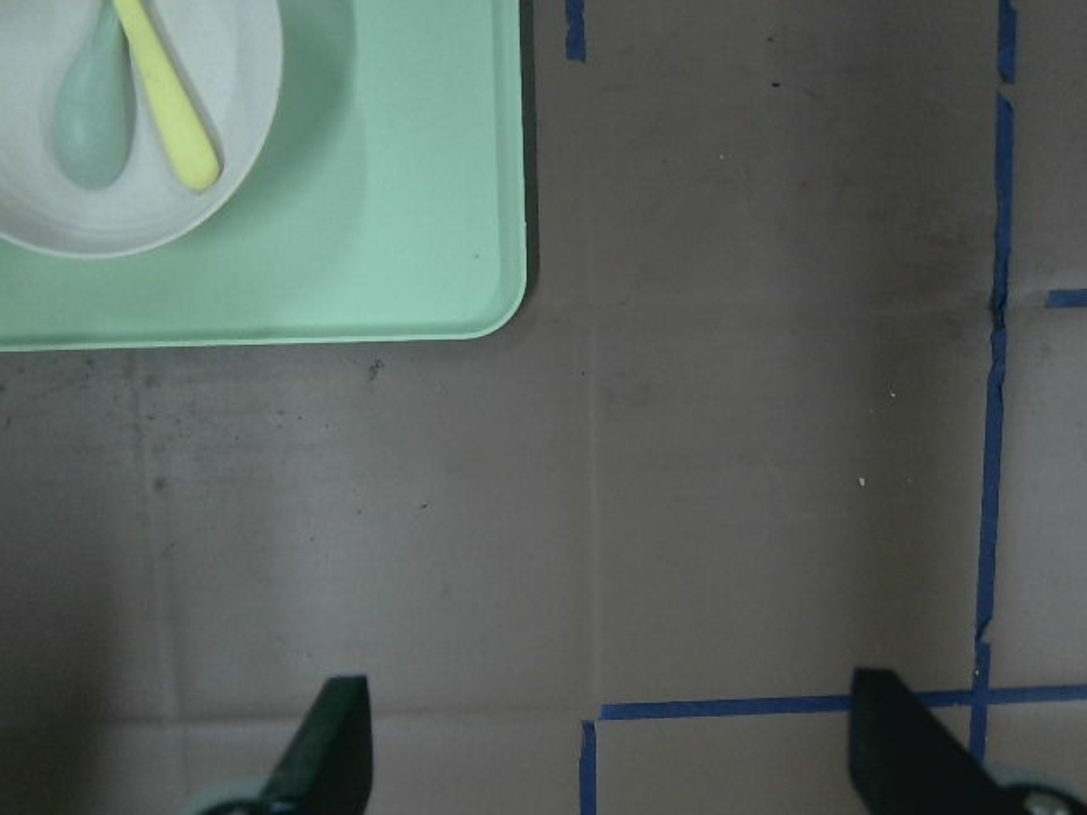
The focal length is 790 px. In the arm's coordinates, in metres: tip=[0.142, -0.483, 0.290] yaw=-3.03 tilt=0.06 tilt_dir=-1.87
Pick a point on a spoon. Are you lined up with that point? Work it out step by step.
Spoon: pixel (95, 102)
Going straight down, the gripper lands at: (557, 480)
Gap right in the picture ≈ -0.243 m
Gap up in the picture ≈ 0.211 m
Picture right, in the arm's axes = (cos(yaw), sin(yaw)) = (cos(-3.03), sin(-3.03)) = (-0.994, -0.111)
Picture up, in the arm's axes = (-sin(yaw), cos(yaw)) = (0.111, -0.994)
Move = gap right * picture right + gap up * picture up = -0.243 * (-0.994, -0.111) + 0.211 * (0.111, -0.994) = (0.265, -0.183) m
Target = tip + move = (0.142, -0.483) + (0.265, -0.183) = (0.407, -0.666) m
Length of the move = sqrt(0.265^2 + (-0.183)^2) = 0.322 m
Lined up (within 0.02 m)? 0.322 >= 0.02, so no
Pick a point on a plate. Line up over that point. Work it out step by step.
Plate: pixel (225, 43)
Going straight down, the gripper lands at: (557, 480)
Gap right in the picture ≈ -0.172 m
Gap up in the picture ≈ 0.241 m
Picture right, in the arm's axes = (cos(yaw), sin(yaw)) = (cos(-3.03), sin(-3.03)) = (-0.994, -0.111)
Picture up, in the arm's axes = (-sin(yaw), cos(yaw)) = (0.111, -0.994)
Move = gap right * picture right + gap up * picture up = -0.172 * (-0.994, -0.111) + 0.241 * (0.111, -0.994) = (0.198, -0.220) m
Target = tip + move = (0.142, -0.483) + (0.198, -0.220) = (0.340, -0.703) m
Length of the move = sqrt(0.198^2 + (-0.220)^2) = 0.296 m
Lined up before the move (within 0.02 m)? 0.296 >= 0.02, so no
